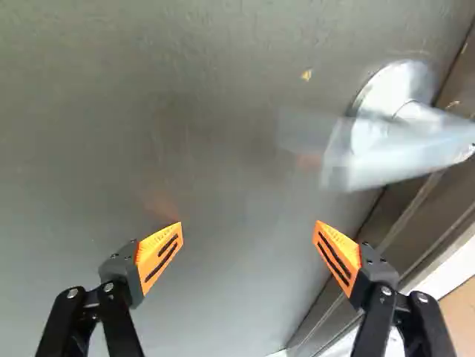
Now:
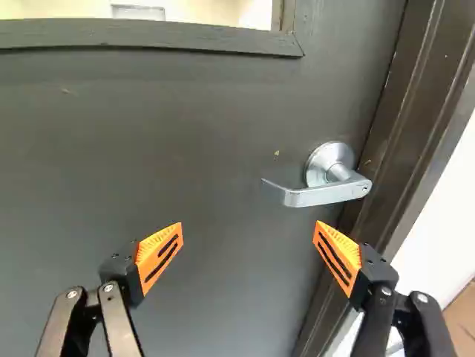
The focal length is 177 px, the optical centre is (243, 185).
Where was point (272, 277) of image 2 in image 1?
[281, 272]
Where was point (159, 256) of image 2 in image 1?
on the gripper
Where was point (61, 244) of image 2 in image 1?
out of view
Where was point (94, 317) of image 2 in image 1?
on the gripper
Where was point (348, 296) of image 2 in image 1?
on the gripper
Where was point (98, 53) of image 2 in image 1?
out of view
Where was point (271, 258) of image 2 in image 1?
[281, 250]
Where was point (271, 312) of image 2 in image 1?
[276, 304]
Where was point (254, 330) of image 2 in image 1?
[256, 322]
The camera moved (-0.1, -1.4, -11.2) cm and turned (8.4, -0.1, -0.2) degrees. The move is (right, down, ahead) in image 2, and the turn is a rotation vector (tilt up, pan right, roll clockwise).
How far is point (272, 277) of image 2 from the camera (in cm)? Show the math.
In image 1: (281, 272)
Lens distortion: small
Without the rotation = (281, 272) rotated by (-8.4, 0.1, 0.2) degrees = (284, 307)
Shift in y = 307 - 277 = 30 px
Pixels from centre = 307 - 185 = 122 px
Depth = (focal length · move down - pixels from centre · move ahead) / shift = (177 · (-1.4) - 122 · (-11.2)) / 30 = (-247.8 - (-1366.4)) / 30 = 1118.6 / 30 = 37.3 cm
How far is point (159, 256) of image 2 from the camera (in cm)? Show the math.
In image 1: it moves with the camera, so can't triangulate
Depth ≈ 14.4 cm
